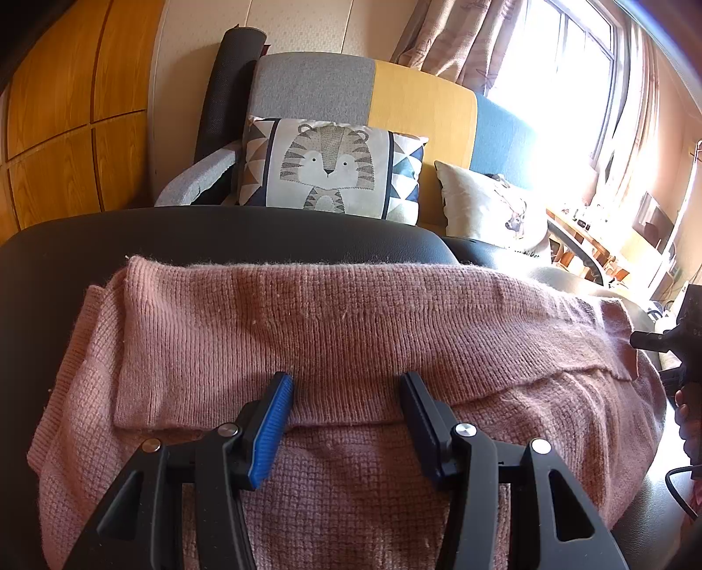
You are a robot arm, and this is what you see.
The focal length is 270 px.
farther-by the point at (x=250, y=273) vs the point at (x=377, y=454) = 3.4cm
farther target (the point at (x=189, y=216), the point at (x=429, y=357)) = the point at (x=189, y=216)
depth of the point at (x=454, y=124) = 68.6cm
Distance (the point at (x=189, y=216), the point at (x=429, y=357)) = 29.5cm
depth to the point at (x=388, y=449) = 10.0cm
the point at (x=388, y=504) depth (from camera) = 8.3cm
